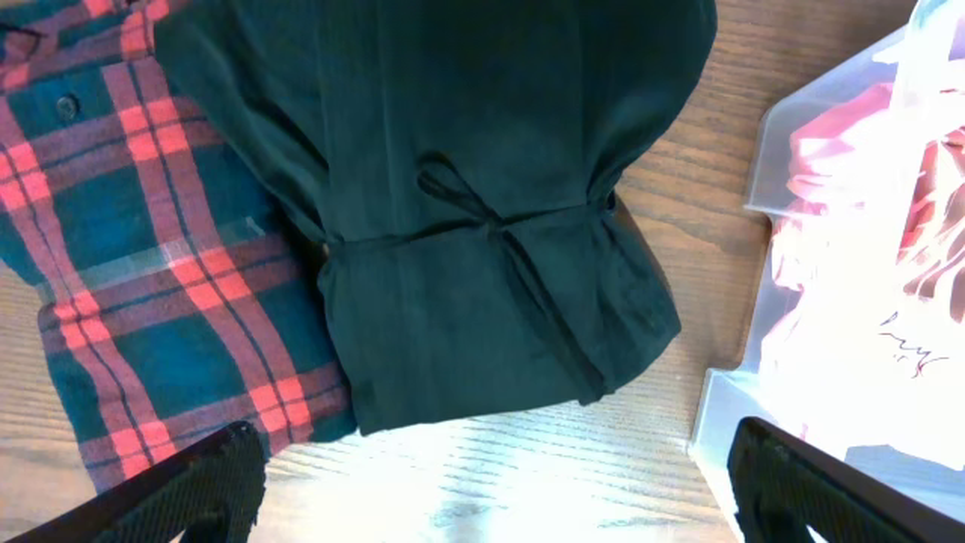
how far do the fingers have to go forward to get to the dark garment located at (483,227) 170 mm
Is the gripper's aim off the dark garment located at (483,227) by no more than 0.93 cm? no
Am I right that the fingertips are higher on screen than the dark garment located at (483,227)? no
